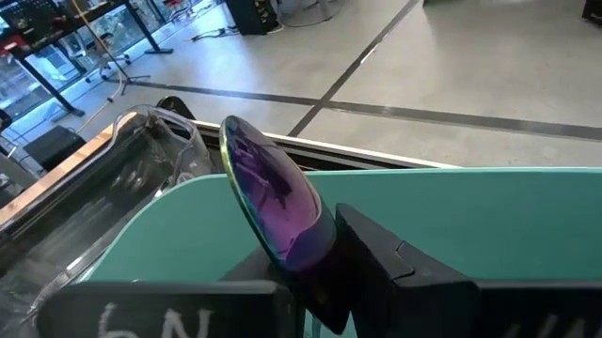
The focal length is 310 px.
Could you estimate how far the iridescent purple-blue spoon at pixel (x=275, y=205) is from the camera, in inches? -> 2.8 in
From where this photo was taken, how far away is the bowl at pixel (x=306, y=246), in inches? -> 2.8 in
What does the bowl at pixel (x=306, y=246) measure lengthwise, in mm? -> 44 mm
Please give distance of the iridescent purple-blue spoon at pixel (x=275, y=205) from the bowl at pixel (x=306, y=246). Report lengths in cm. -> 1.2 cm
